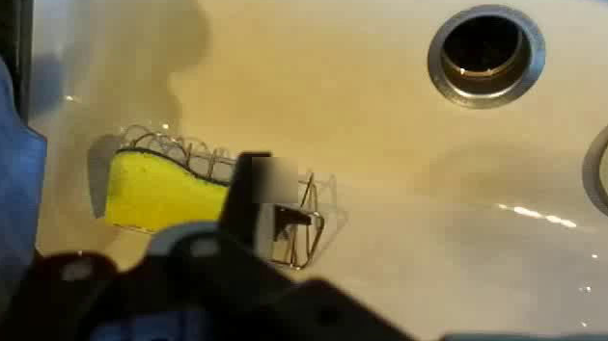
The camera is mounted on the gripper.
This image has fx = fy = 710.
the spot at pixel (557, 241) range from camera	75 cm
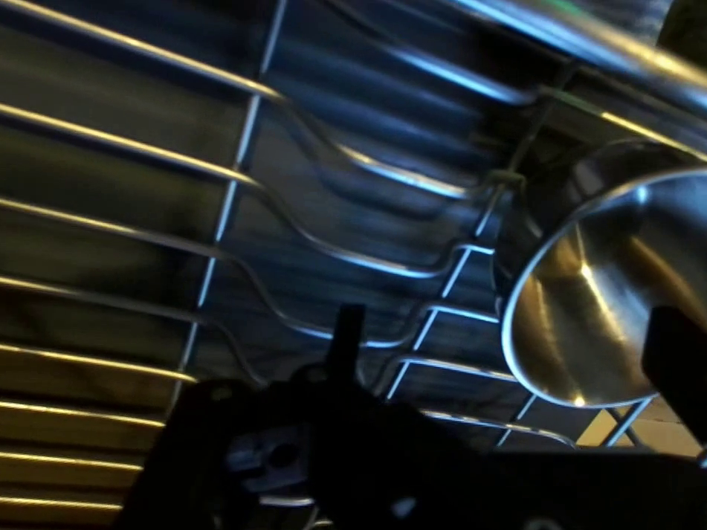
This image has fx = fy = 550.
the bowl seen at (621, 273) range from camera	19 cm
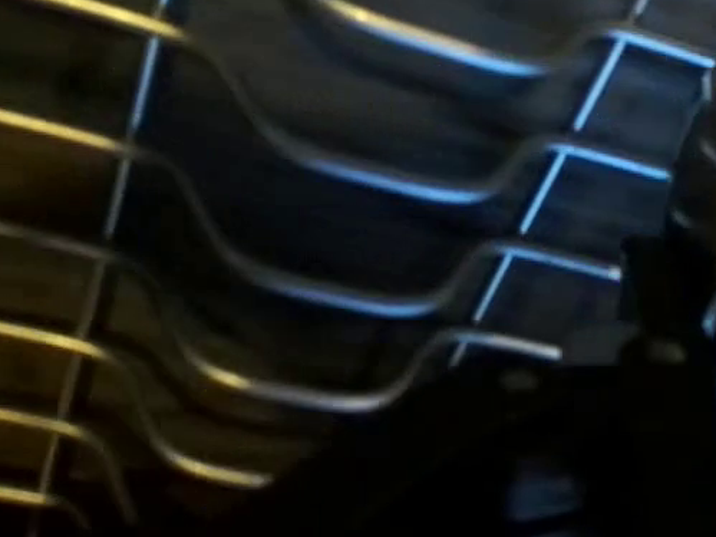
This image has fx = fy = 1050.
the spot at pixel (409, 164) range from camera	25 cm
